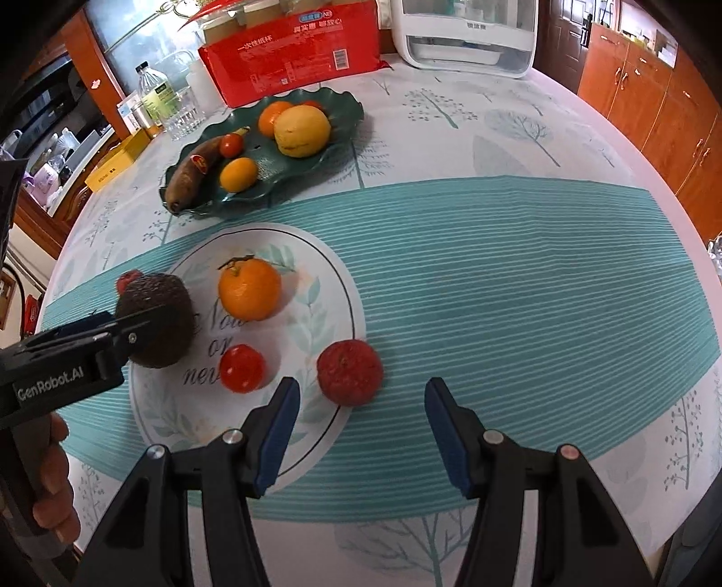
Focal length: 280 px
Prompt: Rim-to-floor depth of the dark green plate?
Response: 18mm

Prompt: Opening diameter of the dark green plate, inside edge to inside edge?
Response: 228mm

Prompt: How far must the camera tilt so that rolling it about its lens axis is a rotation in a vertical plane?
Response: 62°

